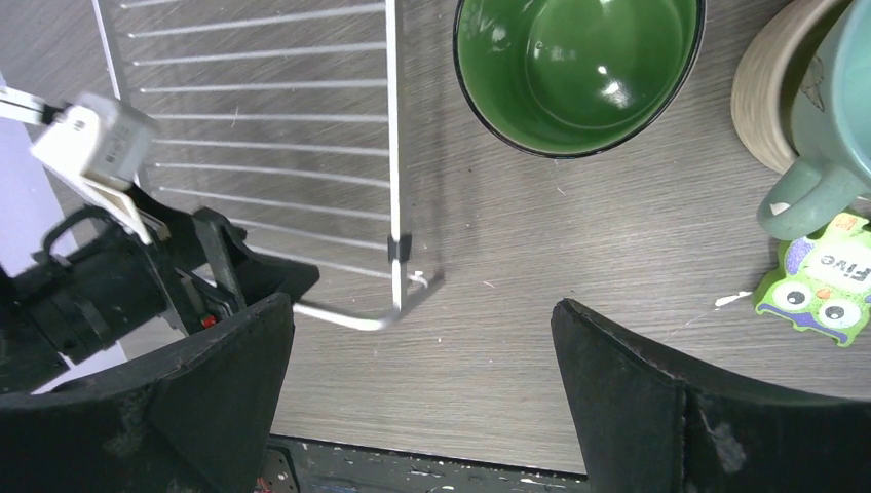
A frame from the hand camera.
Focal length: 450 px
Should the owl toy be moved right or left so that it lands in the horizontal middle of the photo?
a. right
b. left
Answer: b.
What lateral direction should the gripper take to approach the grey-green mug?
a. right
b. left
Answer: a.
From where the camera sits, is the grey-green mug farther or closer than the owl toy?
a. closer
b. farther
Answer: a.
